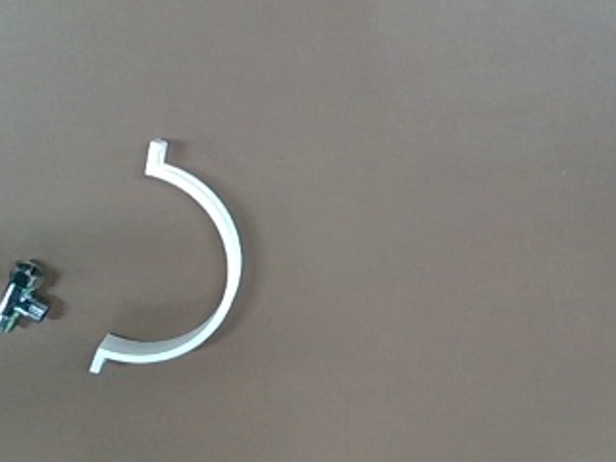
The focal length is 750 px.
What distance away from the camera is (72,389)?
630 mm

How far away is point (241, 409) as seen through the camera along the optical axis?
627 millimetres

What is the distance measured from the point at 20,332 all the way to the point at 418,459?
347 millimetres

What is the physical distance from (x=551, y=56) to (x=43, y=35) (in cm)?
38.5

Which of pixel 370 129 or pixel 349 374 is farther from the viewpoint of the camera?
pixel 349 374

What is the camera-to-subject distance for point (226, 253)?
597 millimetres

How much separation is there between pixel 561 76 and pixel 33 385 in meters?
0.493

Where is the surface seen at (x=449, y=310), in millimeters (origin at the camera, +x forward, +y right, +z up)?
(599, 114, -64)

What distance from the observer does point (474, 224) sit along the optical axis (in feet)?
1.911

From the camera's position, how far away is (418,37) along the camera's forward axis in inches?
21.77

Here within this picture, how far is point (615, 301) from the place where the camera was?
59.1 centimetres

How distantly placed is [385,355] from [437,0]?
0.281 m

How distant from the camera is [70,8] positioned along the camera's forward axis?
561mm

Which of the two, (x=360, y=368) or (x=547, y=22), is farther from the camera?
(x=360, y=368)

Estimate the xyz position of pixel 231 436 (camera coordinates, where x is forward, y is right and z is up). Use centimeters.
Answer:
(63.3, -6.3, -17.2)

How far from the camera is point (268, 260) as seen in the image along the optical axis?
59.7cm

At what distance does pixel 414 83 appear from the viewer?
0.561 m

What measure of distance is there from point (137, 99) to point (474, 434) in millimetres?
385

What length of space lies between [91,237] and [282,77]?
0.199m

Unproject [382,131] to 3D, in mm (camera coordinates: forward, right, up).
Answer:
(570, 57, 76)

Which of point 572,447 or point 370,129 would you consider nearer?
point 370,129
